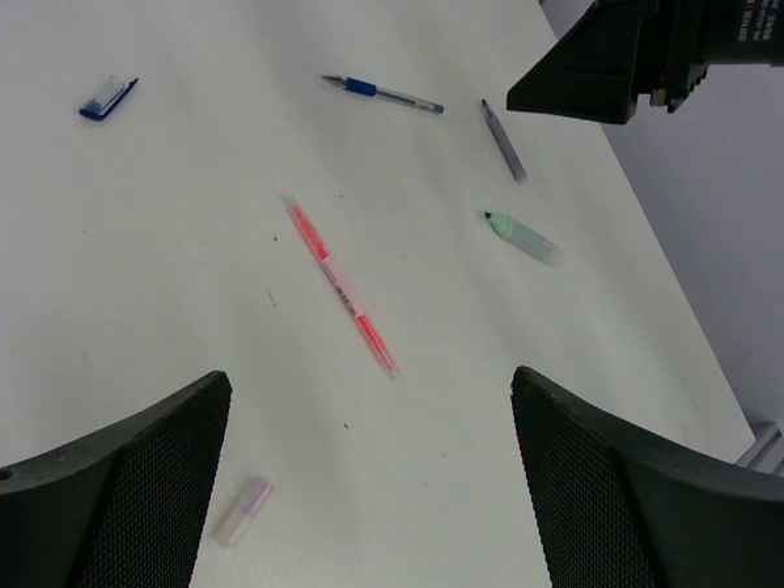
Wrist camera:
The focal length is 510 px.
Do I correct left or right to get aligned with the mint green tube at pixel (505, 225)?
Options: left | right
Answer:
right
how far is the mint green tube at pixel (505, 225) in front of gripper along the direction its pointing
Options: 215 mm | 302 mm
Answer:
302 mm
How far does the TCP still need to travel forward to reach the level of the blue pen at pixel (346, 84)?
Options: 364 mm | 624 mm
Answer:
364 mm
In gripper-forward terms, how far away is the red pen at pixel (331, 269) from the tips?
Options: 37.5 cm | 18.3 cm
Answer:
18.3 cm
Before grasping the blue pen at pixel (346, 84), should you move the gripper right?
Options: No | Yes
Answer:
No
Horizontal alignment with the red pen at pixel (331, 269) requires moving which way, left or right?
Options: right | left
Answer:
left
